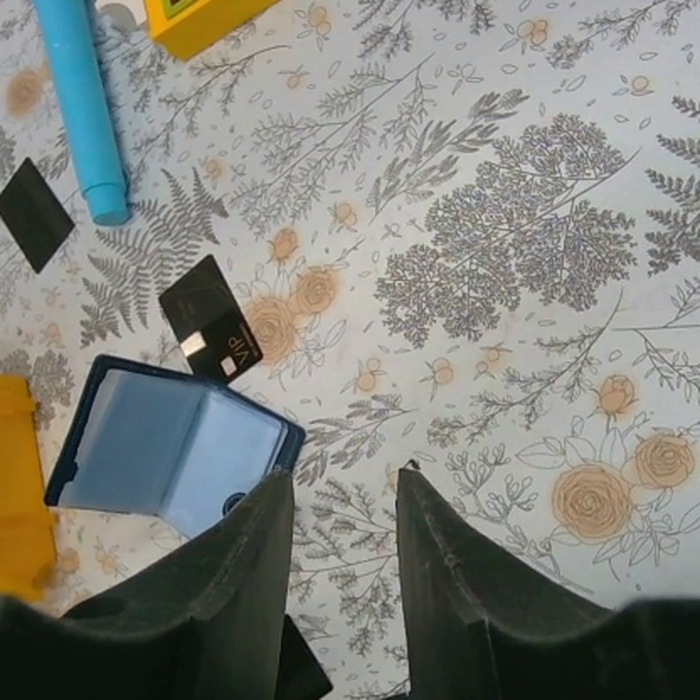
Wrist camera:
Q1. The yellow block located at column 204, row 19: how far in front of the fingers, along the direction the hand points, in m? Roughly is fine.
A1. 0.39 meters along the approach axis.

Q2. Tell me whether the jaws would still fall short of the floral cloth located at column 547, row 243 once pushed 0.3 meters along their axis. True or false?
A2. false

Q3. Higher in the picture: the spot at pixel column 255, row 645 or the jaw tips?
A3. In the picture, the jaw tips appear higher than the spot at pixel column 255, row 645.

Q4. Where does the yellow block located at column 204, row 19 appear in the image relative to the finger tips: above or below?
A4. The yellow block located at column 204, row 19 appears above the finger tips in the image.

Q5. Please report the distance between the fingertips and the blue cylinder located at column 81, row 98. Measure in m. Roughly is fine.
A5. The gap is 0.44 meters.

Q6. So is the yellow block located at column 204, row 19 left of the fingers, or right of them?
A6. Easy: left.

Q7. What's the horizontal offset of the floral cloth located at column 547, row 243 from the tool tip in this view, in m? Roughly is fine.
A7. 0.11 meters to the right, roughly.

